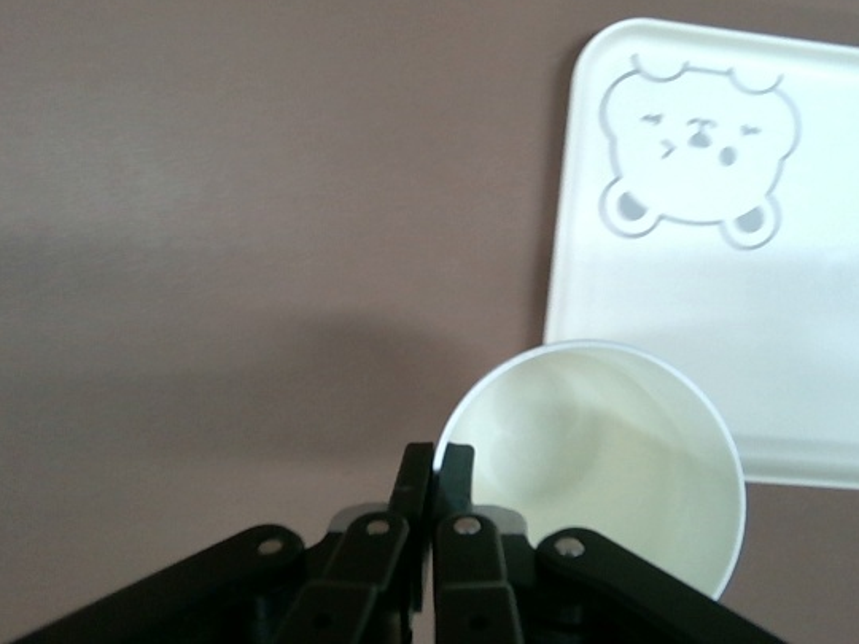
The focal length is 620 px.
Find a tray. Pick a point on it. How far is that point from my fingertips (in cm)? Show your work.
Where the fingertips would meet: pixel (437, 502), depth ~ 16.4 cm
Tray: pixel (769, 226), depth ~ 31.4 cm
Ahead = object depth - fingertip depth = 31.4 - 16.4 = 15.0 cm
Right of the fingertips ~ 16.0 cm
Down from the fingertips ~ -8.4 cm
Straight-line distance = sqrt(ahead**2 + right**2 + down**2) = sqrt(15.0**2 + 16.0**2 + (-8.4)**2) = 23.5 cm
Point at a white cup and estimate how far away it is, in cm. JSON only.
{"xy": [592, 436], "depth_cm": 22.3}
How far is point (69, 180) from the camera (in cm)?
28.9
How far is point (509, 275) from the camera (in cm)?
30.7
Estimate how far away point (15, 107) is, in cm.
28.6
